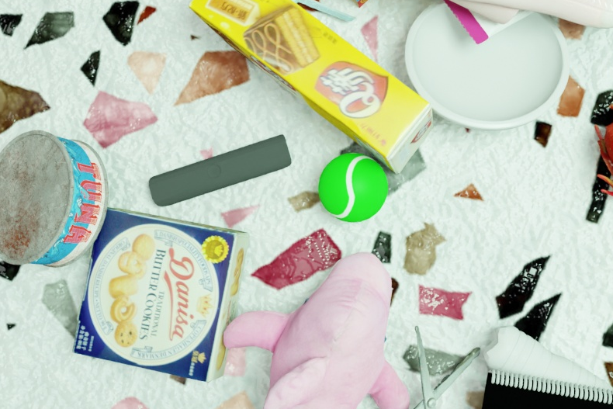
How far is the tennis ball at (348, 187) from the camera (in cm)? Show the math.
Edges: (318, 187), (388, 187)
Real size ≈ 6.6 cm
Apparent size = 388 - 318 = 70 px
Focal length ≈ 710 px
Depth = focal length * real size / apparent size = 710 * 6.6 / 70 = 66.9 cm
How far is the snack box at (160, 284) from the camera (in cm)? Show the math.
Edges: (172, 219), (143, 368)
Real size ≈ 14.8 cm
Apparent size = sqrt((172 - 143)^2 + (368 - 219)^2) = 152 px
Depth = focal length * real size / apparent size = 710 * 14.8 / 152 = 69.1 cm
